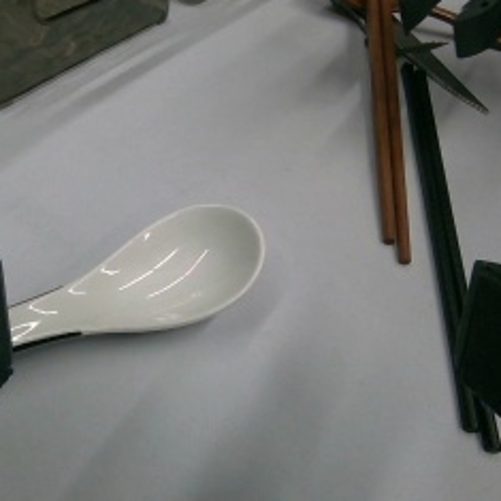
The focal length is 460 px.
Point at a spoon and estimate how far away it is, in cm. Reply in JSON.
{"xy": [184, 269], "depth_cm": 16.1}
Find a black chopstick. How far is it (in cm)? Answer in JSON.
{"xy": [476, 414], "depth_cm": 14.8}
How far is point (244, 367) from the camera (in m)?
0.152
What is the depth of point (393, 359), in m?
0.161
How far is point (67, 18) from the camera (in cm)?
22.5
